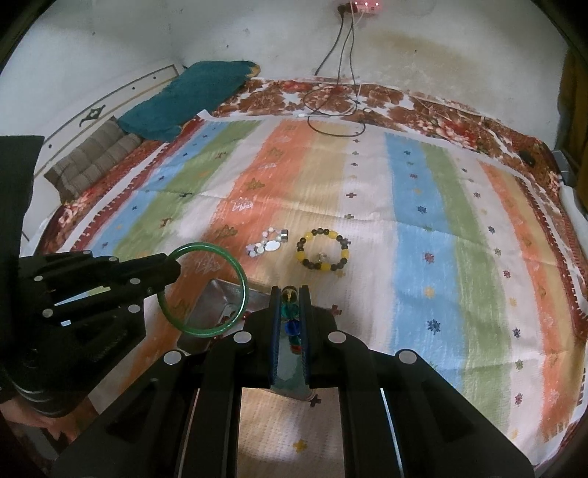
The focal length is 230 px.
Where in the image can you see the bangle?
(241, 283)

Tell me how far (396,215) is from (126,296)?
399 millimetres

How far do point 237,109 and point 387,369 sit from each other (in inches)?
35.94

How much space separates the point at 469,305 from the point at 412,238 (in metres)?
0.148

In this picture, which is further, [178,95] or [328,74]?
[328,74]

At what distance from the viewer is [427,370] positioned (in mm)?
56

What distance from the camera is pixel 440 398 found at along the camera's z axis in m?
0.045

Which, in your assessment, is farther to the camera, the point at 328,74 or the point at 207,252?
the point at 328,74

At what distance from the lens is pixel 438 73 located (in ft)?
1.992

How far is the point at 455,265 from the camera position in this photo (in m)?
0.303

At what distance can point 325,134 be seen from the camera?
1.889 ft

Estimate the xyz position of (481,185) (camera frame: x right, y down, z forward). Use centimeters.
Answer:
(51.3, -15.0, 44.2)

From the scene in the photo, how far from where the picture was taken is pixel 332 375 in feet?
0.216

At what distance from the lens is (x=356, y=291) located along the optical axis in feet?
0.956

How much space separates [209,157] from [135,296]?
20.17 inches

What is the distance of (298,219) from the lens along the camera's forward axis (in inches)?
14.96

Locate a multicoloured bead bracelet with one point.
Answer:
(292, 313)

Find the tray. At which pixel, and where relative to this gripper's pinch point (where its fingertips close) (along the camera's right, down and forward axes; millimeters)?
[217, 298], offset (-92, 32, 123)

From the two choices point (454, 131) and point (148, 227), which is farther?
point (454, 131)

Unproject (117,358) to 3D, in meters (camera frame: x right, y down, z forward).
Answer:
(-0.075, 0.050, 0.064)
